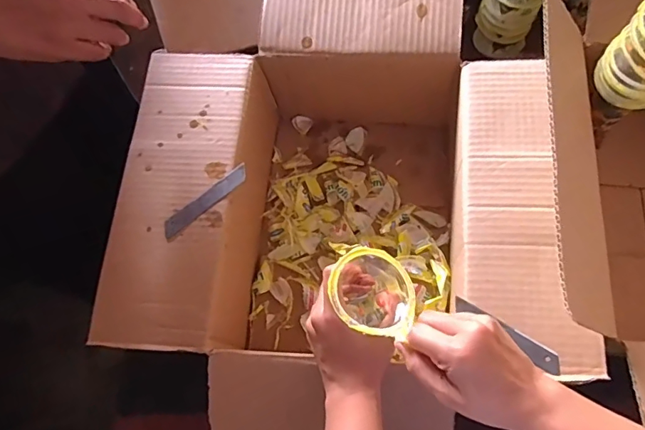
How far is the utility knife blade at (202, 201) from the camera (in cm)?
47.7
